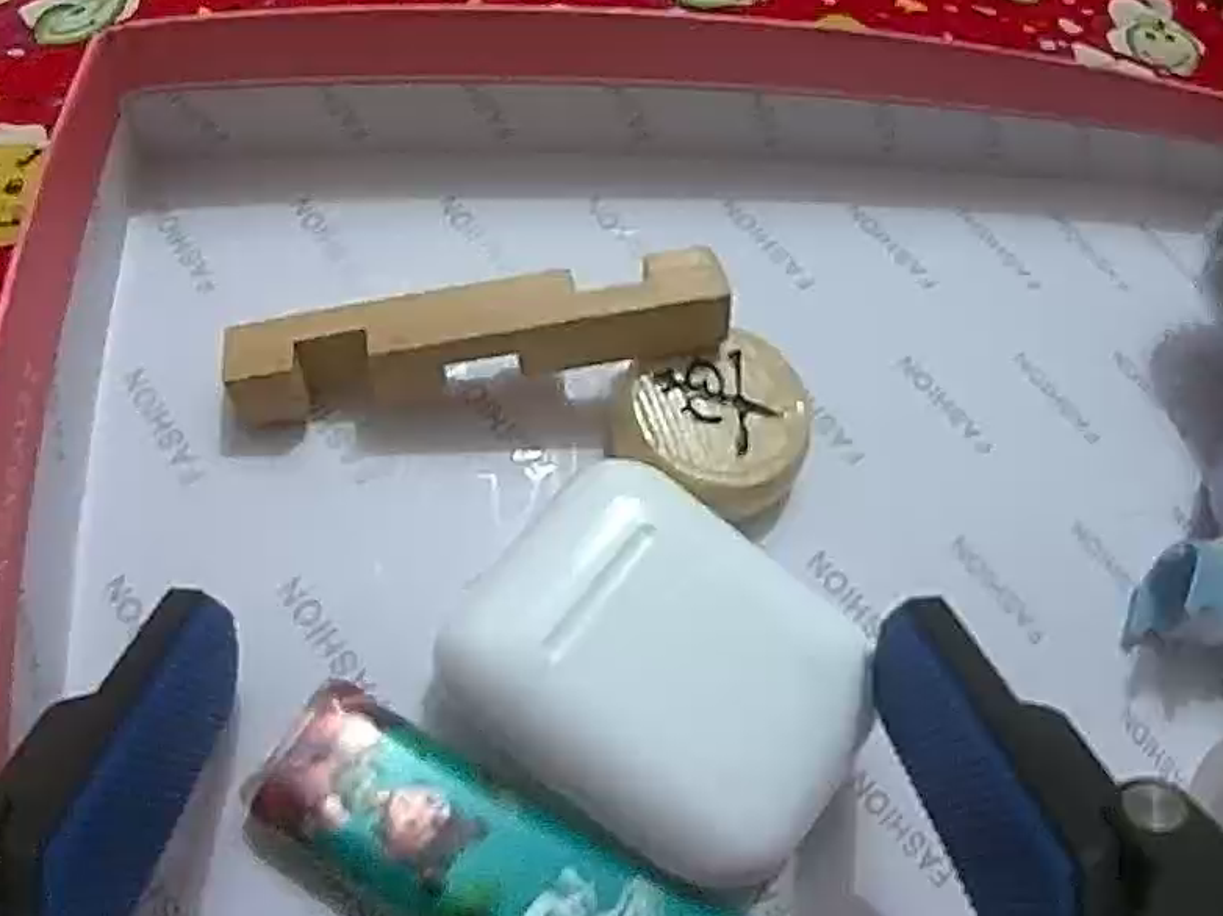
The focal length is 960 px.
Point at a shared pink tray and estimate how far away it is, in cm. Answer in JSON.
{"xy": [967, 244], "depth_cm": 18.3}
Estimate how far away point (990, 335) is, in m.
0.172
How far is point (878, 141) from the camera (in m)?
0.182
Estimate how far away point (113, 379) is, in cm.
14.6
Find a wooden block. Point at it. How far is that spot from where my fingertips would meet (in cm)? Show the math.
Where the fingertips would meet: at (545, 598), depth ~ 13.1 cm
Wooden block: at (385, 349), depth ~ 13.7 cm
Ahead = object depth - fingertip depth = 13.7 - 13.1 = 0.6 cm
Right of the fingertips ~ -2.3 cm
Down from the fingertips ~ -3.5 cm
Distance = sqrt(ahead**2 + right**2 + down**2) = sqrt(0.6**2 + (-2.3)**2 + (-3.5)**2) = 4.2 cm
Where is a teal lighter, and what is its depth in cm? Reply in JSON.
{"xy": [498, 879], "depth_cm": 10.6}
